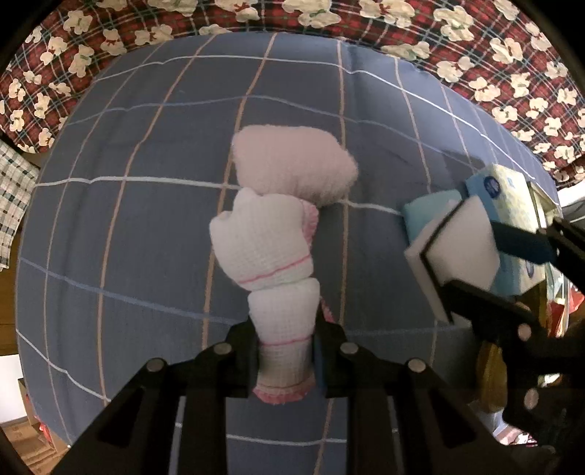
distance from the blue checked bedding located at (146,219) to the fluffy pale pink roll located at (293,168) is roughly 11.1 centimetres
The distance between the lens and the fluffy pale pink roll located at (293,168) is 11.1 centimetres.
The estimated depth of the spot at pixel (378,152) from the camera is 17.0 centimetres.
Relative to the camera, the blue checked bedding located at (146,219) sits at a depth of 13.9 centimetres.
